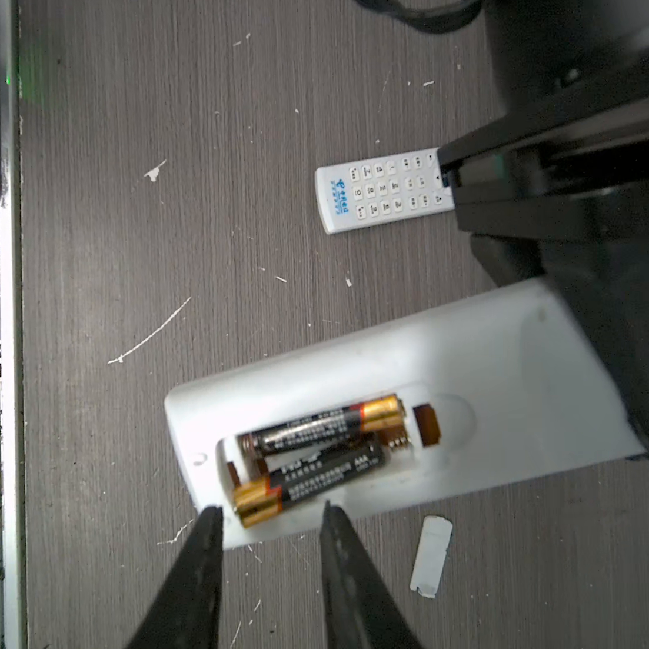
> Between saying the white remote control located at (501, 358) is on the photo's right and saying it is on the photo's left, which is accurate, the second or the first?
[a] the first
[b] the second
a
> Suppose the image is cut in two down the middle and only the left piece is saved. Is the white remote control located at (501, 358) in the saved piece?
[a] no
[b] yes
a
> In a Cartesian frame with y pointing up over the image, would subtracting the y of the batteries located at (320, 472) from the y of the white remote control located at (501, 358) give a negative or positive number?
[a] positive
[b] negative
a
